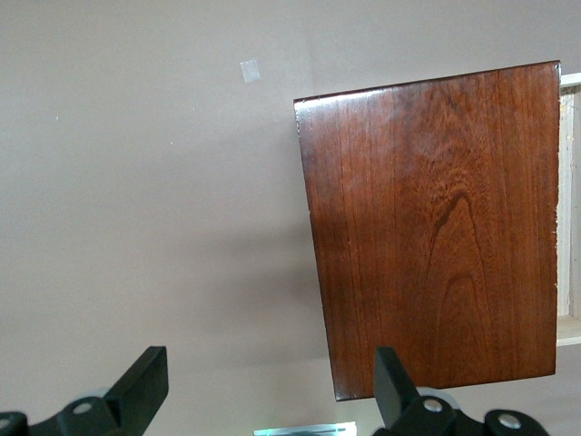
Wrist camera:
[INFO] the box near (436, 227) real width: 25.3cm.
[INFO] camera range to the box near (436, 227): 36.5cm.
